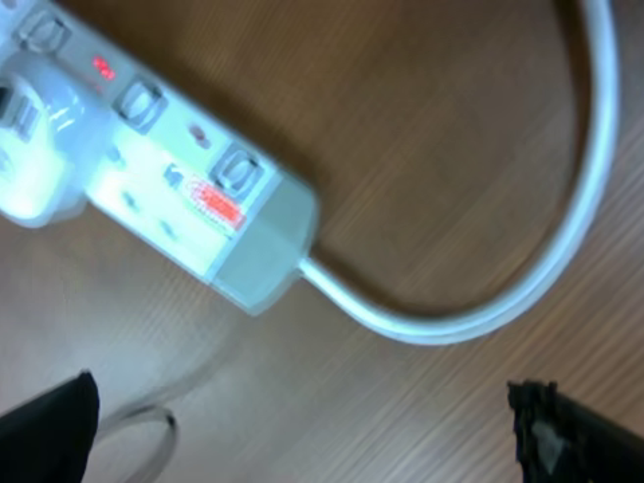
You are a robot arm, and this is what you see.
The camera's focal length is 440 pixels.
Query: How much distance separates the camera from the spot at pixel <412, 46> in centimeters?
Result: That's 20.5 cm.
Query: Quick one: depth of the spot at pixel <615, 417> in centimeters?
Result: I'd estimate 24.4 cm.
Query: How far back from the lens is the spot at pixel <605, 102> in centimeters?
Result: 20.1 cm or so.
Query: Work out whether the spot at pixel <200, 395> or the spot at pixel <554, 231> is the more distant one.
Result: The spot at pixel <200, 395>, I'd say.
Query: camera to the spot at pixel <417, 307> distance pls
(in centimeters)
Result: Depth: 23.5 cm.
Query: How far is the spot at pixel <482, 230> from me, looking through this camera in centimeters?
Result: It's roughly 22.3 cm from the lens.
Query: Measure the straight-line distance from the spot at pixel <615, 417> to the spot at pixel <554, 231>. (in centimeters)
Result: approx 11.4 cm
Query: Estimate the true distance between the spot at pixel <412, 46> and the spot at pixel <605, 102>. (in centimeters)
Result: That's roughly 9.2 cm.
